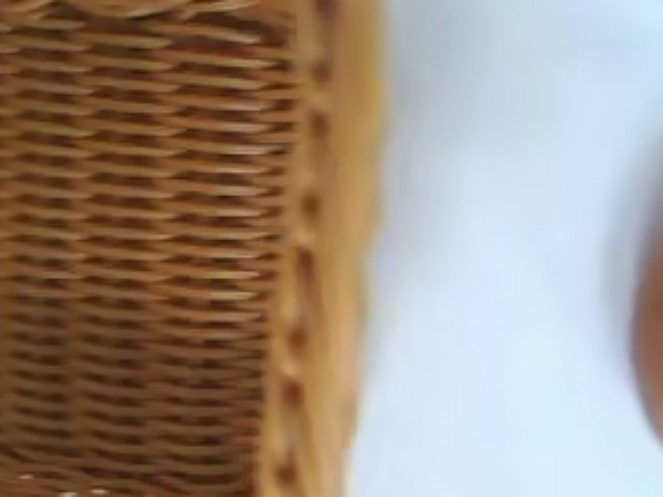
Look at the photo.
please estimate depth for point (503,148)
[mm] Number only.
273
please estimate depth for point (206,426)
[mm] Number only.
309
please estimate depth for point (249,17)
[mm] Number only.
288
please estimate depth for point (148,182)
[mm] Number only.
306
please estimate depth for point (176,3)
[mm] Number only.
290
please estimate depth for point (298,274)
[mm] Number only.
205
